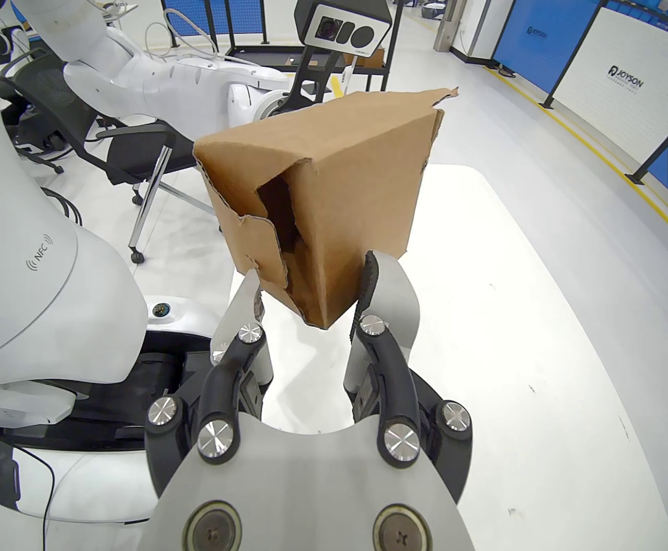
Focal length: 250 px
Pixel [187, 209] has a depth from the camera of 148.7 cm.
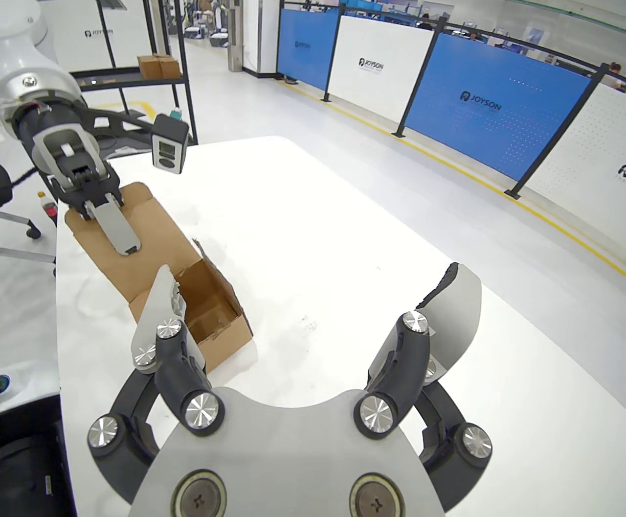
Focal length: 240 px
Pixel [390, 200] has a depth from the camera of 176.5 cm.
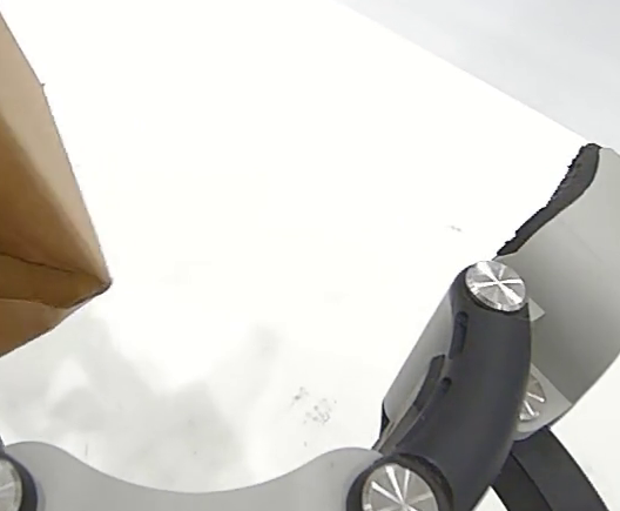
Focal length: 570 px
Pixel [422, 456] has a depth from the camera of 7.5 cm.
